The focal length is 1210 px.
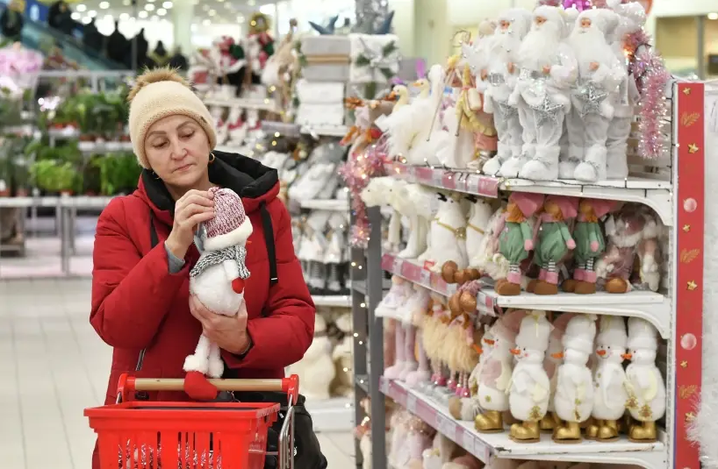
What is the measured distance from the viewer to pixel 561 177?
3635 millimetres

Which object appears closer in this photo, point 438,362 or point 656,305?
point 656,305

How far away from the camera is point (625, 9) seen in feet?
11.9

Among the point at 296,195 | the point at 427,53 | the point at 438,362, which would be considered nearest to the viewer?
the point at 438,362

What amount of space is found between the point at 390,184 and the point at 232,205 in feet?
6.92

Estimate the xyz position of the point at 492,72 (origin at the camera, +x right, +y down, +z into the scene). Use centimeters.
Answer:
(41, -50, 371)

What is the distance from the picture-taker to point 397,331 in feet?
15.4

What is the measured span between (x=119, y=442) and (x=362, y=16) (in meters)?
4.77

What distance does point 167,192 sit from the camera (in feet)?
8.32

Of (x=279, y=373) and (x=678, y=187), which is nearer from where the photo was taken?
(x=279, y=373)

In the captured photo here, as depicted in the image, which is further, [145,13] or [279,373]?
[145,13]

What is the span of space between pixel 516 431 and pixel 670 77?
114 cm

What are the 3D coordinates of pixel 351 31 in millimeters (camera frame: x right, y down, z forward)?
(-42, -1145, 6812)

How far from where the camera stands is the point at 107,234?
2.50m

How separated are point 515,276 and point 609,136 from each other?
21.0 inches

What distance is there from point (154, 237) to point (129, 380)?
0.98 feet

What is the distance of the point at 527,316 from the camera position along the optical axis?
12.1 ft

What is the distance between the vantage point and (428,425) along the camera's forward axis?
15.0 ft

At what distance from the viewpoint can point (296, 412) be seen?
8.59 ft

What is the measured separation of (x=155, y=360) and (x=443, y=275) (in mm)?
1619

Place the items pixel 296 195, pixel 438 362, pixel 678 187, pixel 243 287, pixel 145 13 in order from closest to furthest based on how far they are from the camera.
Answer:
pixel 243 287 < pixel 678 187 < pixel 438 362 < pixel 296 195 < pixel 145 13

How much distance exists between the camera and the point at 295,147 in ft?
22.6

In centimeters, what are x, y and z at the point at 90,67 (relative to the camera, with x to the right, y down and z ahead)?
(-333, -207, 1506)
